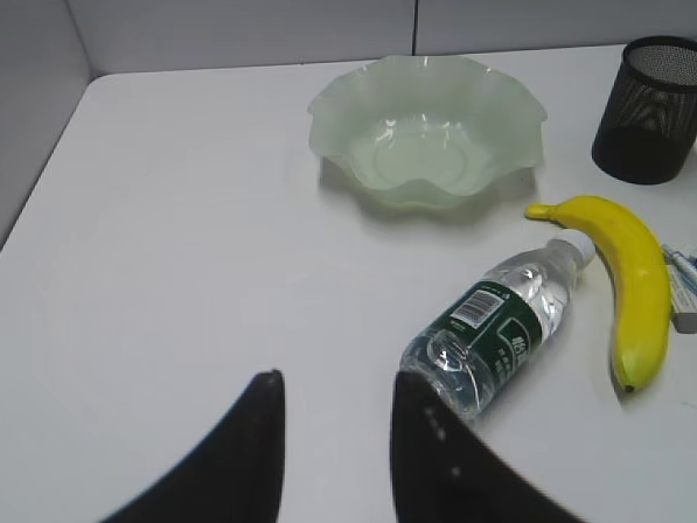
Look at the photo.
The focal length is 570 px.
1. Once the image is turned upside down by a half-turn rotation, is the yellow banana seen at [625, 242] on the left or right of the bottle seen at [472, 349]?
left
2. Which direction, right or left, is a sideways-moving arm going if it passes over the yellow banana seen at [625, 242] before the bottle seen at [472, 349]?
left
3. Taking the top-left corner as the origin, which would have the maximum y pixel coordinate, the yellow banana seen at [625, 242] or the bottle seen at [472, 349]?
the bottle
